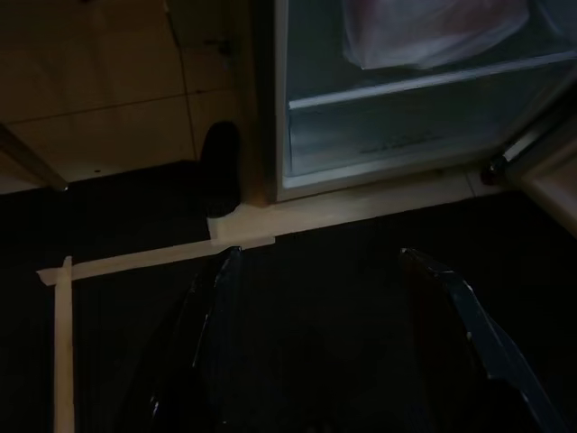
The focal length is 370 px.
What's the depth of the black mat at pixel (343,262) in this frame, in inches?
Roughly 22.6 inches
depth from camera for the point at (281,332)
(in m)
Roughly 0.537 metres
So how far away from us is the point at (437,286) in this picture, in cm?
Roughly 8.4 centimetres
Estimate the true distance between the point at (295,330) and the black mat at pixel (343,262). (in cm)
Roughly 12.7 centimetres
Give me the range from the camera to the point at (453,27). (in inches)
Roughly 15.3 inches
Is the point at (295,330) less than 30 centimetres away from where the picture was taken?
No
